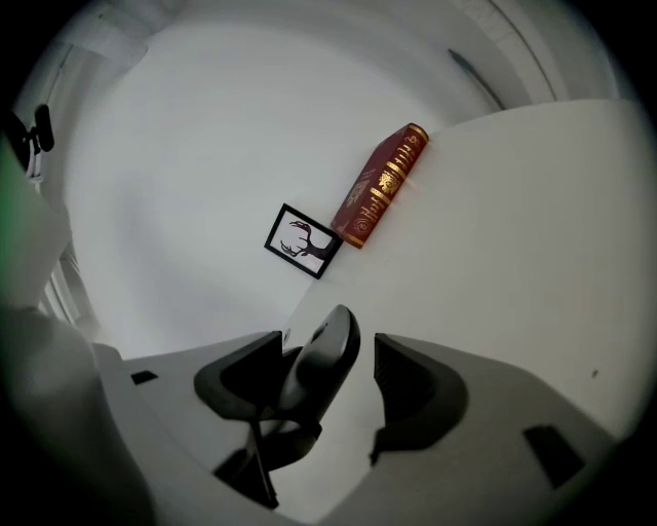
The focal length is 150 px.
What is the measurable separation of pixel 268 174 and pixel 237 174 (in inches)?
3.69

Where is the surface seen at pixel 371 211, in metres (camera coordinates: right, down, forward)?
(0.077, -0.086, 0.270)

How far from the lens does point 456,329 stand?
92mm

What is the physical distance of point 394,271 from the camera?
0.19m

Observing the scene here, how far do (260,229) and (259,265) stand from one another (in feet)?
0.40

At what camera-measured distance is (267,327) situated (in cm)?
59.4

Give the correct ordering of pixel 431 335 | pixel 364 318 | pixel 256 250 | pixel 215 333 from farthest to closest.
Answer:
1. pixel 215 333
2. pixel 256 250
3. pixel 364 318
4. pixel 431 335

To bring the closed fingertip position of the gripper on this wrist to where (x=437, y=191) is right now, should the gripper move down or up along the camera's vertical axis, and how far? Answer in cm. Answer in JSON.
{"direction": "up", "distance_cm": 14.0}

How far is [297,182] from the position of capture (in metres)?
0.40

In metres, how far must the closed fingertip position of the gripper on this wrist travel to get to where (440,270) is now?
0.12

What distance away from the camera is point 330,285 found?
37.6 centimetres

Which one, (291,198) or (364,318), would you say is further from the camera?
(291,198)

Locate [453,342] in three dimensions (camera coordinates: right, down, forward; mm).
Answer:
(93, 63, 89)

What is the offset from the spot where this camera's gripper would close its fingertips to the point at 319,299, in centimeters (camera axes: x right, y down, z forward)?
(-1.7, 5.5, 28.9)

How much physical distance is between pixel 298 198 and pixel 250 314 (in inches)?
18.96

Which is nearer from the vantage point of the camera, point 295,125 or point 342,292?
point 342,292

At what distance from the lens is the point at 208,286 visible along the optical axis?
0.51m

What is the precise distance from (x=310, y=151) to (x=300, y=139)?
45 millimetres

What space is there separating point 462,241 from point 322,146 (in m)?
0.41

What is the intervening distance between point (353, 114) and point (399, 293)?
46.9 cm

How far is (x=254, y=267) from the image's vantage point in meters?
0.49

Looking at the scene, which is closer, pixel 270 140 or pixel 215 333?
pixel 270 140

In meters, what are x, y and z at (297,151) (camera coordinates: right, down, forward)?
(-0.086, -0.290, 0.369)

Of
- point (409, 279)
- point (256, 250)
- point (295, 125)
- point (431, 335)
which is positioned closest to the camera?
point (431, 335)

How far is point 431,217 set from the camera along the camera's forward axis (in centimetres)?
16.5

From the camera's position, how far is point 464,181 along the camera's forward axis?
0.13 meters

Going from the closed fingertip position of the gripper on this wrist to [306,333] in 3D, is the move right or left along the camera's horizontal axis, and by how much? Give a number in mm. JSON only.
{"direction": "left", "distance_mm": 51}
